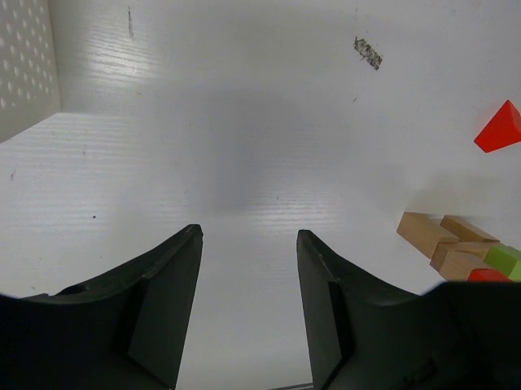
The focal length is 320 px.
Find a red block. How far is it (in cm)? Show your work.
Pixel: (501, 132)
Endpoints: (490, 120), (516, 142)
Size in the image = √((516 - 490)² + (142 - 120)²) = 34 px
Real size ≈ 3.1 cm
Distance from the camera = focal length × real size / size in the image = 320 × 3.1 / 34 = 29.2 cm
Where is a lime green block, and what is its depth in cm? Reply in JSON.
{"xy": [503, 257], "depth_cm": 27.8}
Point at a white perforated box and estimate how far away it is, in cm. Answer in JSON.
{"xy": [29, 91], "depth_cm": 16.3}
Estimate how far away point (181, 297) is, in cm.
11.7
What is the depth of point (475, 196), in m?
0.346
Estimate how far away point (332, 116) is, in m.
0.264
